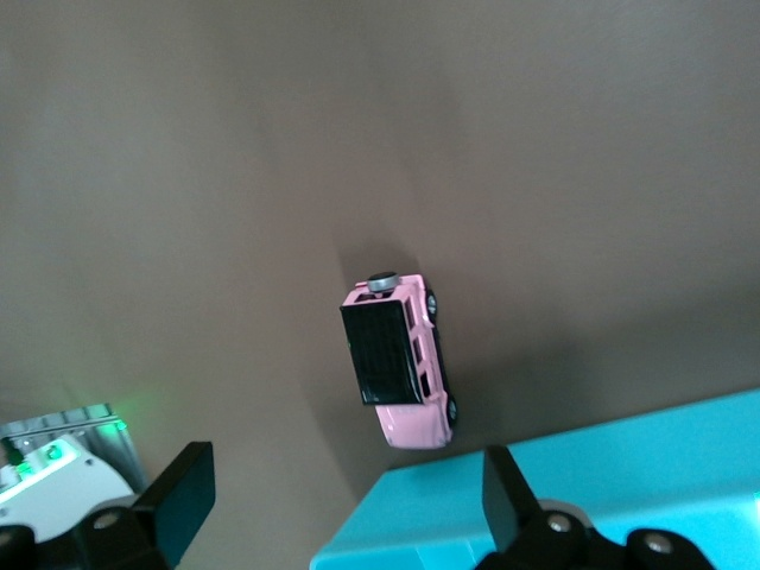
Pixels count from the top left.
After a 7 centimetres push forward along its pointing axis, is the end effector still shy of the jeep located at column 400, row 362?
Yes
Does the jeep located at column 400, row 362 appear on the left or right relative to the tool tip?
Right
